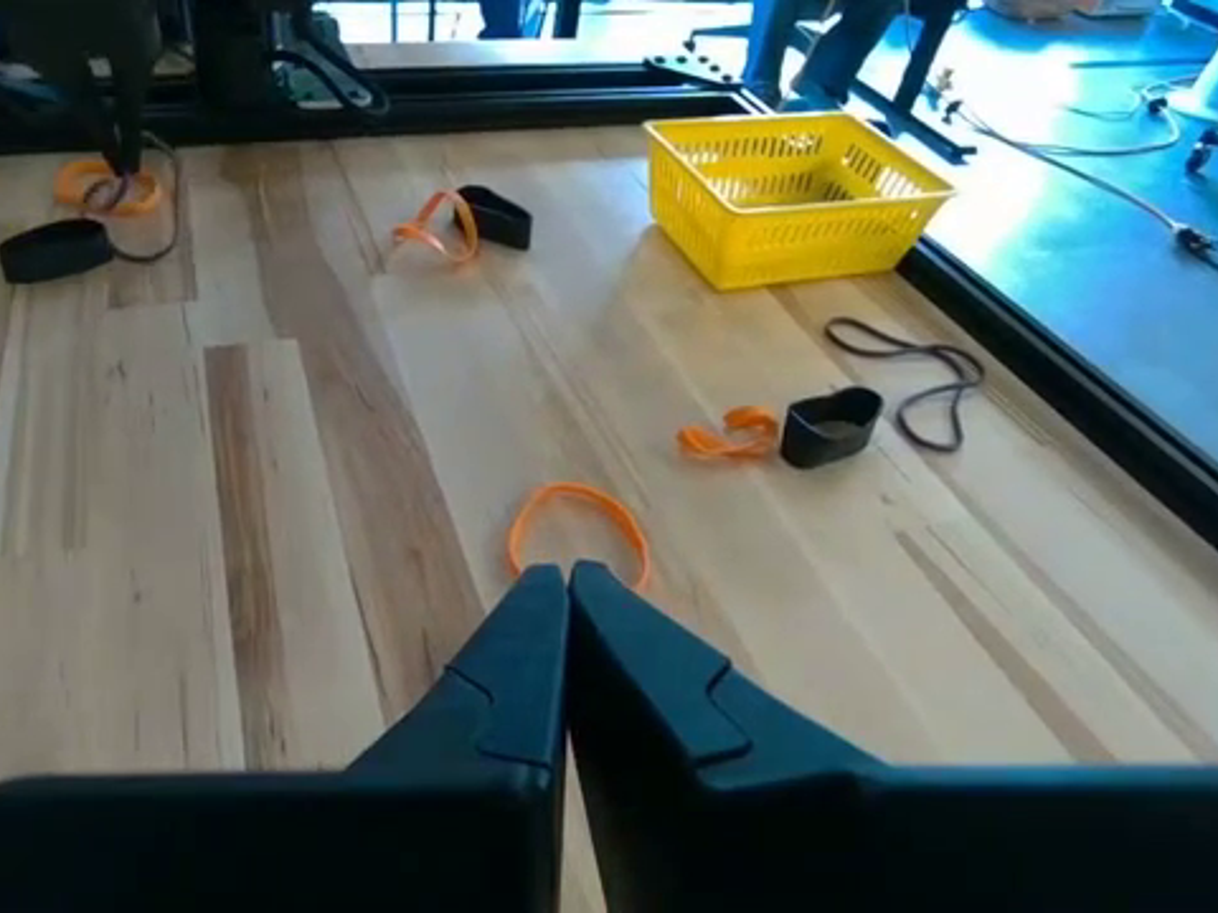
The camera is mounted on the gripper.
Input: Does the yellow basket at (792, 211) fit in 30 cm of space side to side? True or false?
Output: true
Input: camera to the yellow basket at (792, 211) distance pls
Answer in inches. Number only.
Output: 17
